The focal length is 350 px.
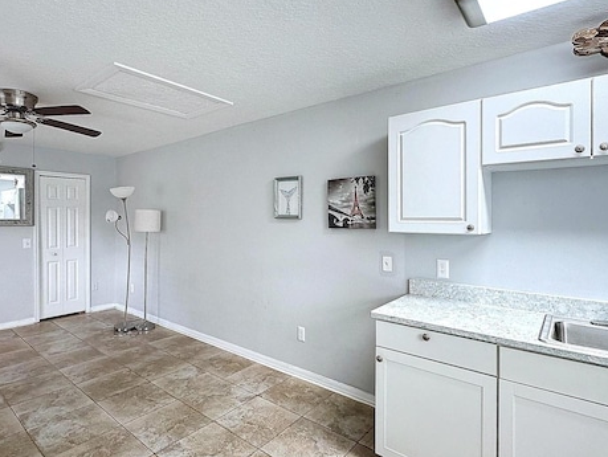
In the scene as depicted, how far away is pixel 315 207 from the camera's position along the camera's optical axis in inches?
117

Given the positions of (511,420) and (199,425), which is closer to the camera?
(511,420)

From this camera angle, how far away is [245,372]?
3.22m

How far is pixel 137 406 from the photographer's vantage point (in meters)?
2.61

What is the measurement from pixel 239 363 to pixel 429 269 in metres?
2.08

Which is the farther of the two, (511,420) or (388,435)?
(388,435)

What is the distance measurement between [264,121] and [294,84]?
888mm

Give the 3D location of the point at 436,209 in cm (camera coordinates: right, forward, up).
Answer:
(77, 210, 12)

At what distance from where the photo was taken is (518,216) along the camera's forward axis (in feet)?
6.94

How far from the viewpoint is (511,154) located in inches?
72.5

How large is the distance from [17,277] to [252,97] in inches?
162

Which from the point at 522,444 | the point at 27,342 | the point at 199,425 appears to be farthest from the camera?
the point at 27,342

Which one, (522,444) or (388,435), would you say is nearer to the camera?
(522,444)

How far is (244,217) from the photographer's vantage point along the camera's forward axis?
138 inches

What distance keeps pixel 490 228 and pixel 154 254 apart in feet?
13.2

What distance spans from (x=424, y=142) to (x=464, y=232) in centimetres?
58

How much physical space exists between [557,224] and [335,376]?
192 centimetres

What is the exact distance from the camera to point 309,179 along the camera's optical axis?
9.86ft

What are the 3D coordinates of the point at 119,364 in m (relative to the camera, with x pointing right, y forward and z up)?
(-1.81, 3.32, -1.32)

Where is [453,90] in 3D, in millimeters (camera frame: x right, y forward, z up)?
(967, 2293, 907)

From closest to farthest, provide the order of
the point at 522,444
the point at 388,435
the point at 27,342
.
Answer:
1. the point at 522,444
2. the point at 388,435
3. the point at 27,342

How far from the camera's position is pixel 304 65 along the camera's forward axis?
2180 millimetres

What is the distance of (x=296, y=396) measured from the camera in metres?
2.82
